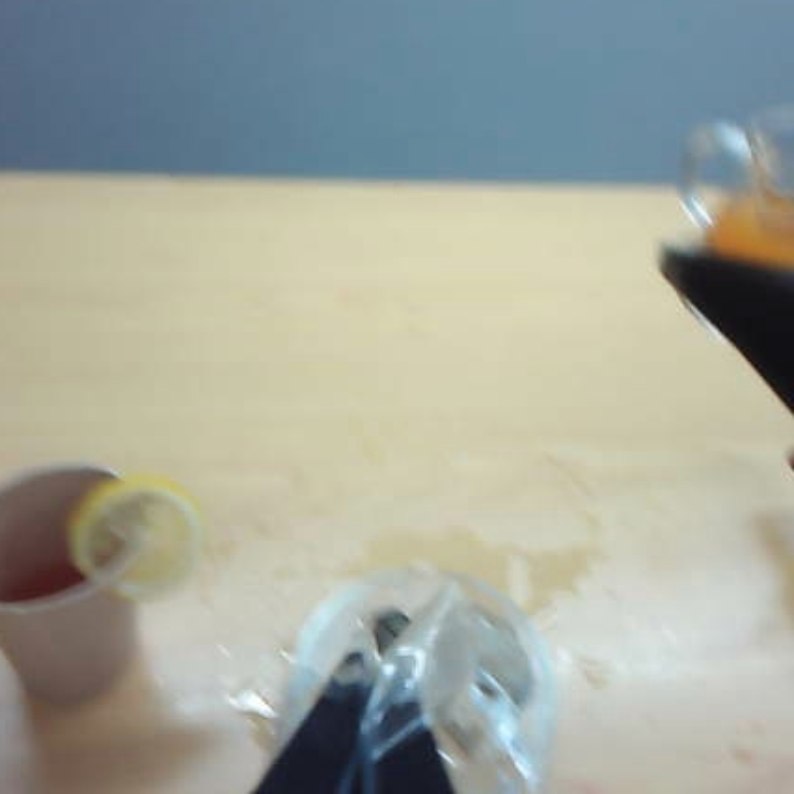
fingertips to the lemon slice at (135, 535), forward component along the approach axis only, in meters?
Still 0.204 m.
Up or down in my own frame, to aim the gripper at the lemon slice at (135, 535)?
You'd move down.
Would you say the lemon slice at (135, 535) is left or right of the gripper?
Going by the photo, left.
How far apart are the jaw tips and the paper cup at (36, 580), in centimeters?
The gap is 35.2 cm.
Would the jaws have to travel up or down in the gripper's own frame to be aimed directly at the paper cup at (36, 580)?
Move the gripper down.
